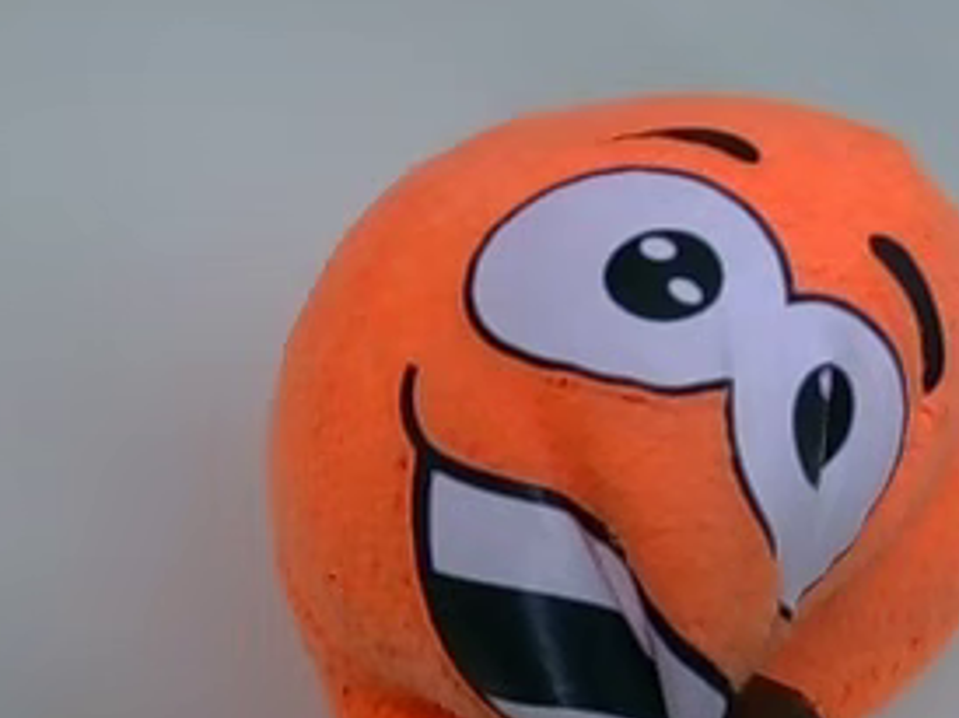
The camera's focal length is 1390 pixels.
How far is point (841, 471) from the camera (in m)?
0.086
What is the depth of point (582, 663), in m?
0.078
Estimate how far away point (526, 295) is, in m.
0.085
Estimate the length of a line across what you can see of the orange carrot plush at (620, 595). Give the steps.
Real size: about 4.8 cm
Endpoints: (273, 424), (863, 715)
Size in pixels = sqrt((863 - 273)^2 + (715 - 424)^2) = 658 px
